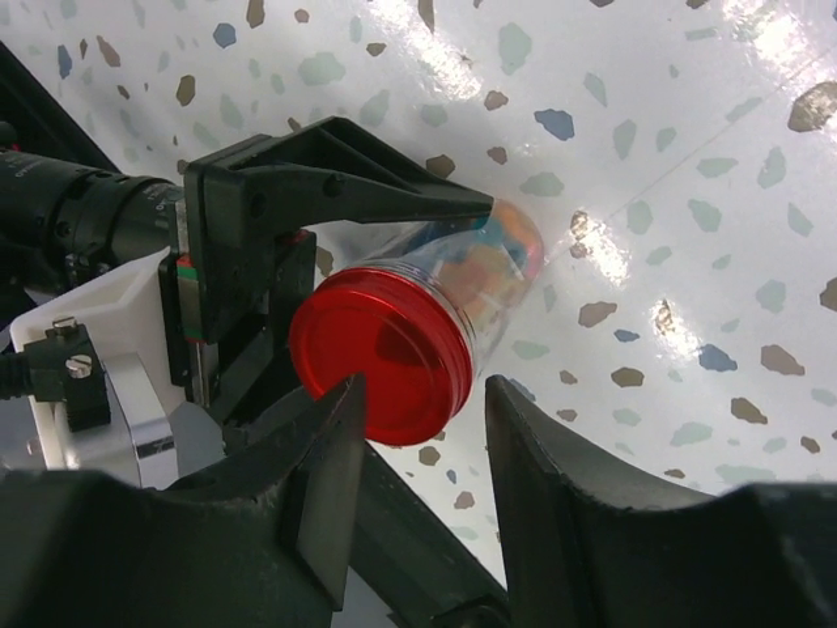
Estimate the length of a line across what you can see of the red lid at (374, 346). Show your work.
Actual size ≈ 5.9 cm
Edge pixels: (309, 297), (458, 410)
Apparent size = √((458 − 309)² + (410 − 297)²) = 187 px
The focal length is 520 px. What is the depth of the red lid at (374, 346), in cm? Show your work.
Depth = focal length × actual size ÷ apparent size = 520 × 5.9 ÷ 187 = 16.4 cm
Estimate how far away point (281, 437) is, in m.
0.096
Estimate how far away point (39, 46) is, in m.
0.333
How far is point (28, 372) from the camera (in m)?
0.123
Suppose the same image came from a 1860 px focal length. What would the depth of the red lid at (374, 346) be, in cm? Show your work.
Depth = focal length × actual size ÷ apparent size = 1860 × 5.9 ÷ 187 = 58.7 cm
